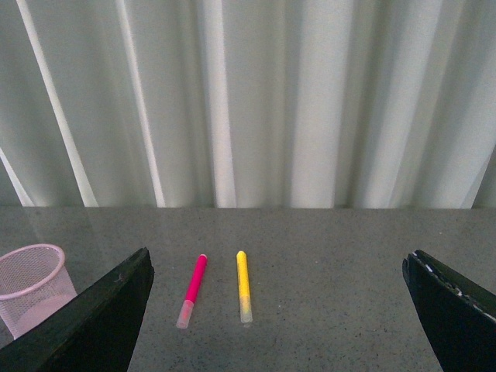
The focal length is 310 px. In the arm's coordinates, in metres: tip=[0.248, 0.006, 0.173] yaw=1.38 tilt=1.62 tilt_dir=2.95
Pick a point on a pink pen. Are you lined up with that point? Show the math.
Pink pen: pixel (187, 309)
Going straight down, the gripper lands: below the image
Gap right in the image ≈ -0.101 m
Gap up in the image ≈ 0.228 m
Image right, in the arm's axes = (cos(yaw), sin(yaw)) = (cos(1.38), sin(1.38)) = (0.190, 0.982)
Image up, in the arm's axes = (-sin(yaw), cos(yaw)) = (-0.982, 0.190)
Move = gap right · image right + gap up · image up = -0.101 · (0.190, 0.982) + 0.228 · (-0.982, 0.190) = (-0.243, -0.056) m
Goal = tip + move = (0.248, 0.006) + (-0.243, -0.056) = (0.005, -0.050) m
Length of the move = √((-0.243)² + (-0.056)²) = 0.249 m
Lined up (within 0.02 m)? 0.249 ≥ 0.02, so no
